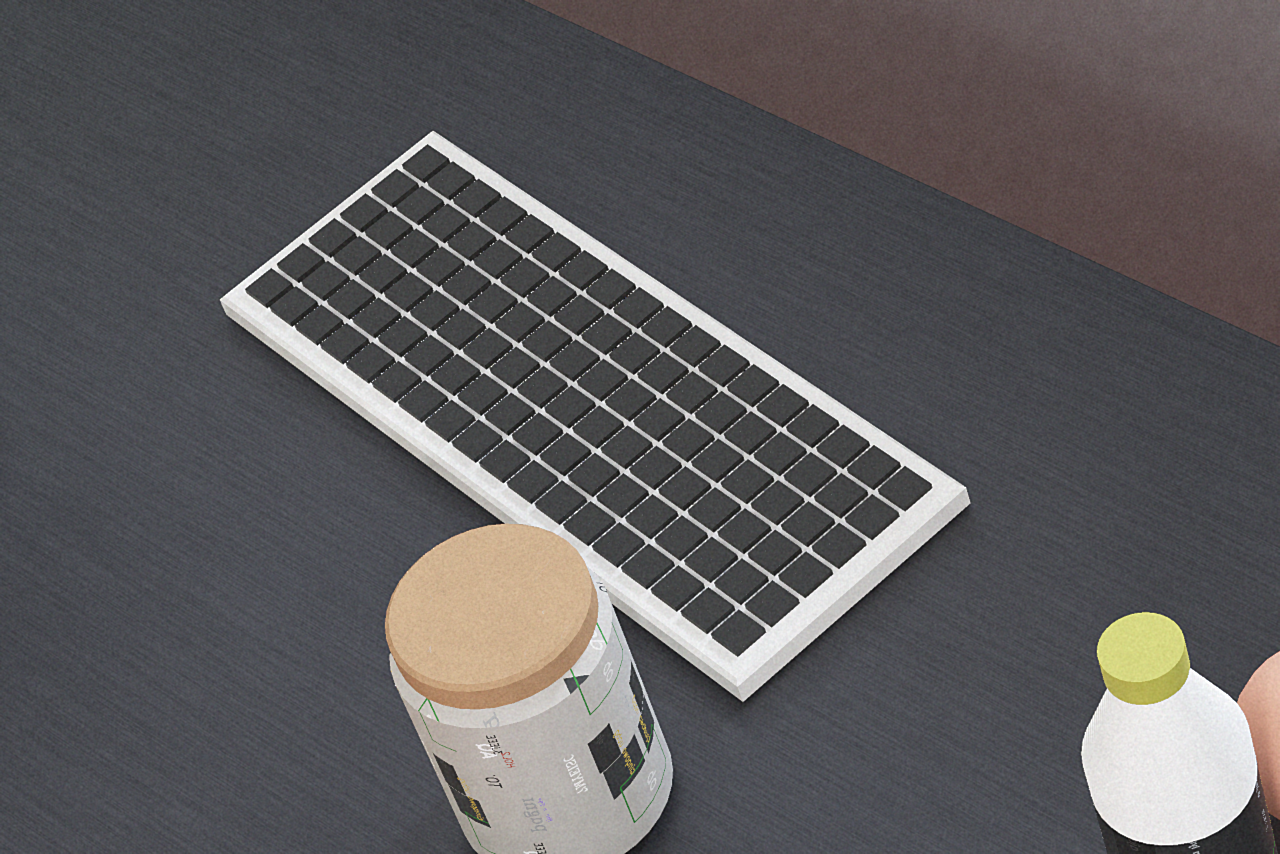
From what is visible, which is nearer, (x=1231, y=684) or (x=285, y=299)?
(x=1231, y=684)

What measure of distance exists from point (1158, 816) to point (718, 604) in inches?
11.98

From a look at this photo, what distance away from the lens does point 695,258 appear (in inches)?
74.83

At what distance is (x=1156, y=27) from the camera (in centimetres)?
220.6

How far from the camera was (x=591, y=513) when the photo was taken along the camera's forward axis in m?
1.79

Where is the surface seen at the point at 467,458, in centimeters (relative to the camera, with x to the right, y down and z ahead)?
(-7.4, 1.4, 183.4)

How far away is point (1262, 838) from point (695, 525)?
0.34 m

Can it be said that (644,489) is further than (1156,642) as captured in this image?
Yes

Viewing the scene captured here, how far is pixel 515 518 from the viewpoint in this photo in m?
1.81

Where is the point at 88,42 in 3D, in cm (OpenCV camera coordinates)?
(-27.1, -18.9, 210.1)

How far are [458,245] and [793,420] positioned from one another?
0.20 m

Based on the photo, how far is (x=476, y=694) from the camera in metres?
1.60

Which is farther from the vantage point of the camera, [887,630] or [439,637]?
[887,630]

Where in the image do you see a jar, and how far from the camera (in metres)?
[527, 695], 1.607 metres

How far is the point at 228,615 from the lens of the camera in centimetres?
182.7

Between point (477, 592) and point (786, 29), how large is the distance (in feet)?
2.98

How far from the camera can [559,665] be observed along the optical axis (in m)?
1.61

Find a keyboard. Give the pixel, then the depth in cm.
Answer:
(597, 411), 183.0 cm

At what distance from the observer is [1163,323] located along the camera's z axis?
1.81 metres
